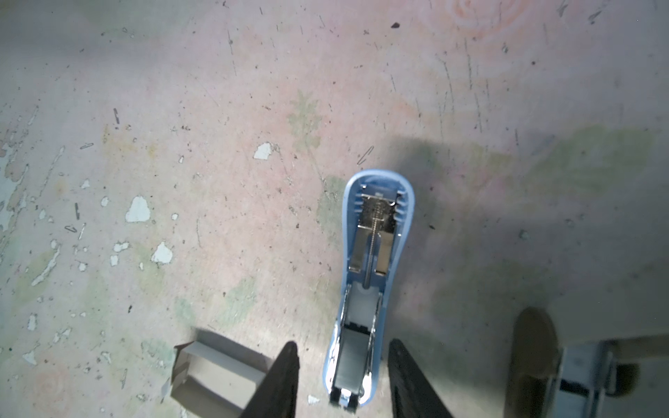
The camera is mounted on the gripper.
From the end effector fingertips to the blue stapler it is 6.0 centimeters.
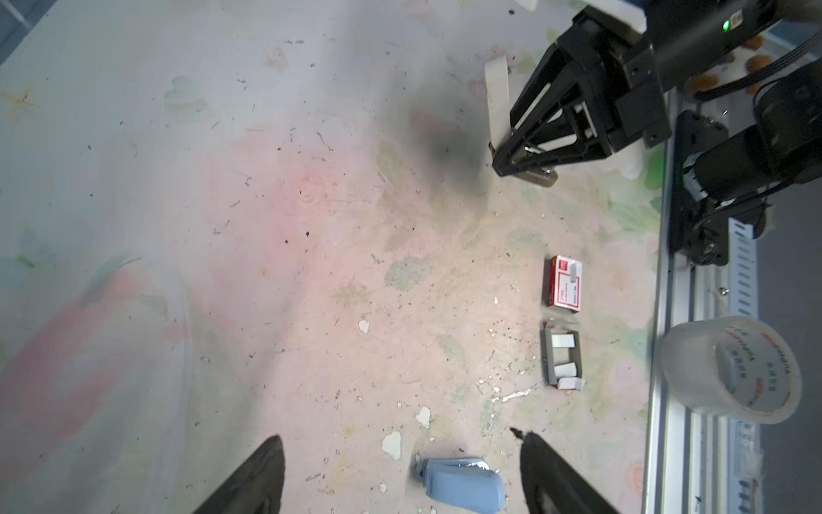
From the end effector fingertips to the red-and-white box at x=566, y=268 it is 28.3 centimeters.
